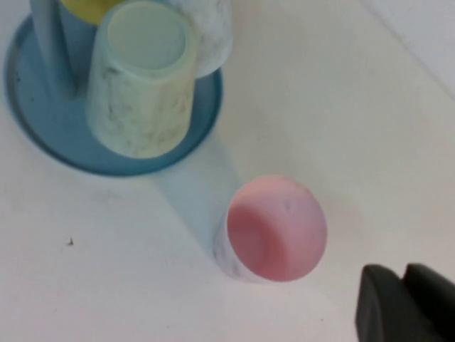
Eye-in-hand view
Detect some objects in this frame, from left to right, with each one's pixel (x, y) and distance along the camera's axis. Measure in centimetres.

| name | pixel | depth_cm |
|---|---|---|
| white cup | [140, 92] | 25.8 |
| white cup | [212, 20] | 30.0 |
| pink cup | [273, 229] | 36.8 |

